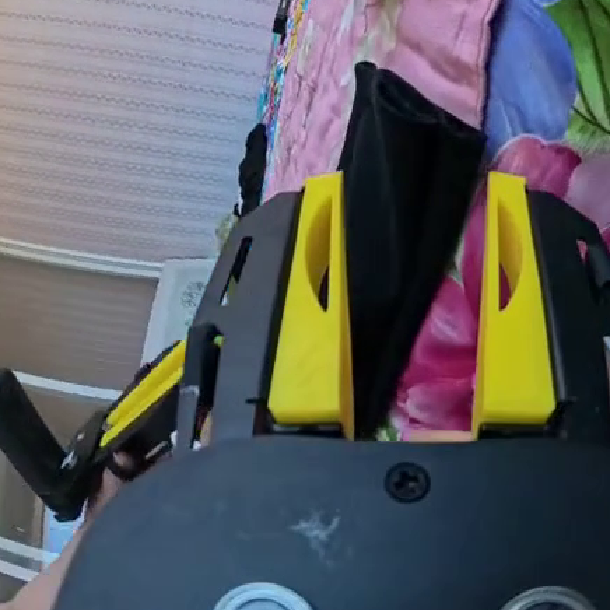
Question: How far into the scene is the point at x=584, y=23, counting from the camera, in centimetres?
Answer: 10.0

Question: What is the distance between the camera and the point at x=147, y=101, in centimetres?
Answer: 194.8

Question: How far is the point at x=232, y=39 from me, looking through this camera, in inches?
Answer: 68.9

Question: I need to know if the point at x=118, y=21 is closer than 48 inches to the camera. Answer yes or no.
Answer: no

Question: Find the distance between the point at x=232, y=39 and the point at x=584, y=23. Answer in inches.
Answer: 83.7

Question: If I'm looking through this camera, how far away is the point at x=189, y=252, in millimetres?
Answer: 2723

